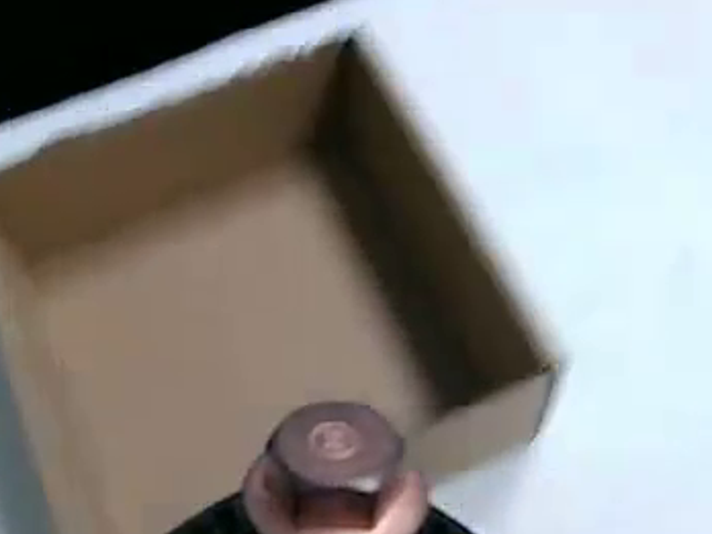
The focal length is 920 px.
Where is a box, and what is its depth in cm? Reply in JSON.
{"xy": [240, 254], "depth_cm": 39.2}
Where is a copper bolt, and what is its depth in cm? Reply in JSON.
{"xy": [332, 496], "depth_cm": 11.6}
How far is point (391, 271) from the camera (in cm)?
39.1
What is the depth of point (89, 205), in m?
0.390
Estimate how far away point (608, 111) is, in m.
0.419
